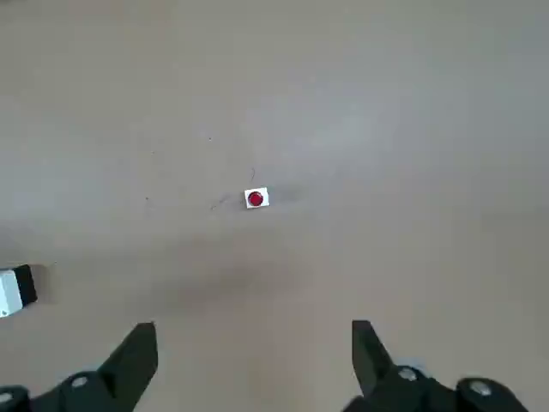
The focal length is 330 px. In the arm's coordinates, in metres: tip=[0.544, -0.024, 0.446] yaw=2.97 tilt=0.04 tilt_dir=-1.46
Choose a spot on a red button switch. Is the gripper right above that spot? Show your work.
Red button switch: pixel (256, 199)
Spot straight below the gripper: (274, 219)
Offset right in the picture ≈ -0.027 m
Offset up in the picture ≈ 0.040 m
Picture right, in the arm's axes = (cos(yaw), sin(yaw)) = (cos(2.97), sin(2.97)) = (-0.985, 0.171)
Picture up, in the arm's axes = (-sin(yaw), cos(yaw)) = (-0.171, -0.985)
Move = offset right · picture right + offset up · picture up = -0.027 · (-0.985, 0.171) + 0.040 · (-0.171, -0.985) = (0.020, -0.044) m
Goal = tip + move = (0.544, -0.024) + (0.020, -0.044) = (0.564, -0.068) m
Length of the move = √(0.020² + (-0.044)²) = 0.048 m
Lined up (within 0.02 m)? 0.048 ≥ 0.02, so no
